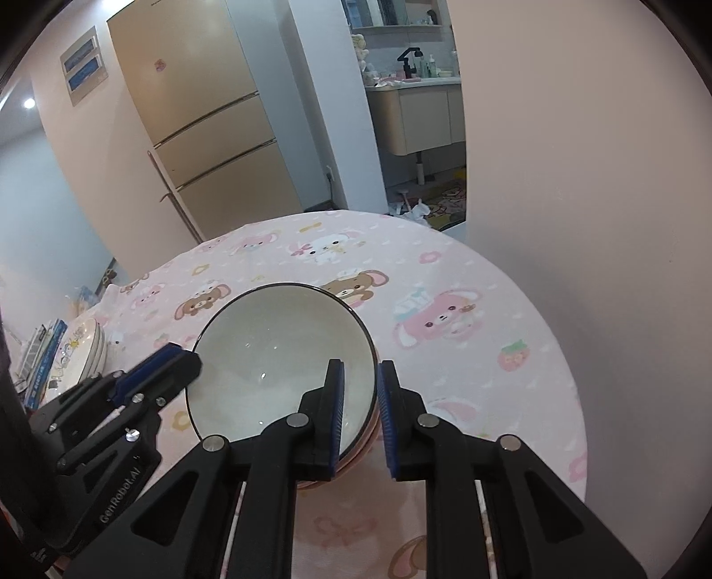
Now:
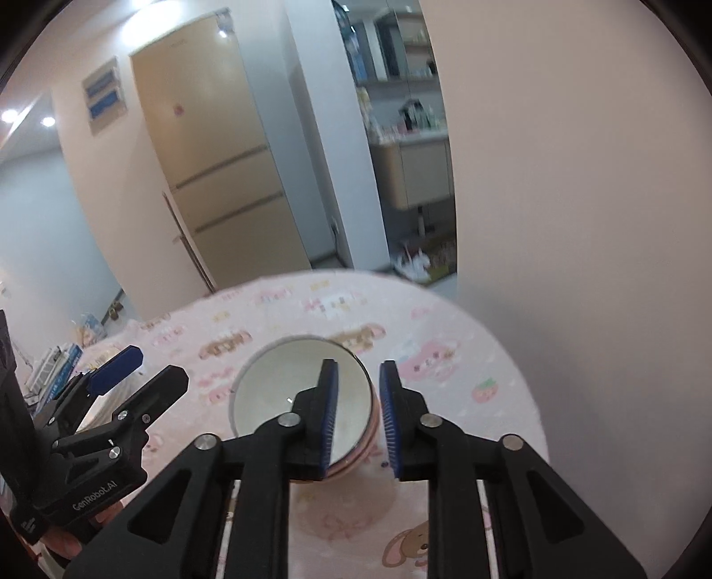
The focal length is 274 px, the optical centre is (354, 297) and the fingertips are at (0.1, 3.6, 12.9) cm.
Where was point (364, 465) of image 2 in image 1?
[369, 454]
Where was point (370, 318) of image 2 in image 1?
[370, 262]
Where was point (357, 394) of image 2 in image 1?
[353, 367]
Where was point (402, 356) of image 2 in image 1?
[410, 309]
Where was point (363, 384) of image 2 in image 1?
[362, 348]
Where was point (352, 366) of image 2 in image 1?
[346, 324]
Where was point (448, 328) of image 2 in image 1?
[465, 276]
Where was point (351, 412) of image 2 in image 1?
[352, 387]
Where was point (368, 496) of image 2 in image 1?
[370, 494]
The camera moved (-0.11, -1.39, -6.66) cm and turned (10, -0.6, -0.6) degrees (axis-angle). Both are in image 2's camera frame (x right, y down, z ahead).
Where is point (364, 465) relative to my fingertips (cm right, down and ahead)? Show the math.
Same point in image 1: (369, 454)
Lens distortion: too large to triangulate
Depth by eye ≈ 22.3 cm
Right of the camera ≈ 0.9 cm
Down from the camera ≈ 15.8 cm
Offset = (right, down, depth) − fingertips = (0.9, 15.8, 22.3) − (0.1, 3.6, 12.9) = (0.8, 12.2, 9.4) cm
If I closed now, would that point be between the fingertips? no
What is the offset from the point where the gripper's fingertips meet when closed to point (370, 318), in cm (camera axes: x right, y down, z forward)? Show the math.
Same point in image 1: (370, 262)
Lens distortion: small
Without the rotation = (370, 262) rotated by (-10, 0.6, 0.6) degrees = (373, 310)
Shift in y = 310 − 318 = -8 px, too small to triangulate
Depth by eye ≈ 39.1 cm
Right of the camera = (x − centre x) × depth / focal length = (370 − 354) × 39.1 / 274 = 2.3 cm
Down from the camera = (y − centre y) × depth / focal length = (318 − 297) × 39.1 / 274 = 3.0 cm
Offset = (right, down, depth) − fingertips = (2.3, 3.0, 39.1) − (0.1, 3.6, 12.9) = (2.2, -0.6, 26.2) cm
If I closed now, would that point be between the fingertips? no
